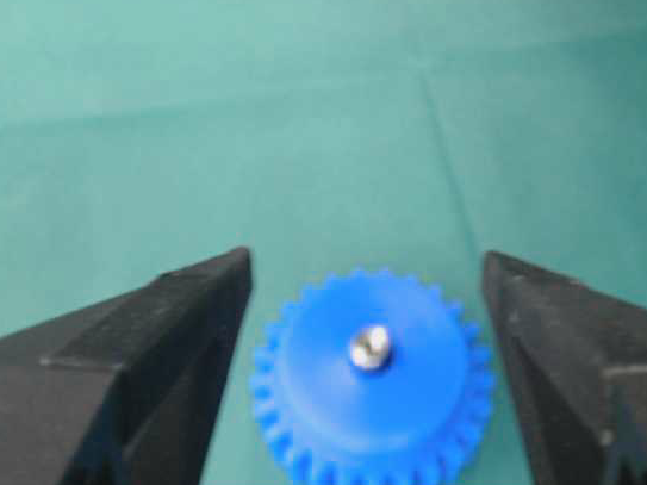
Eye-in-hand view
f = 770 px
how wide the shaft at (369, 347) is? -> 1.2 centimeters.
From this vantage point, how far off is the shaft at (369, 347)? -> 23.8 centimeters.
What distance separates the gear at (369, 423) from the camera? -> 23.0 centimeters.
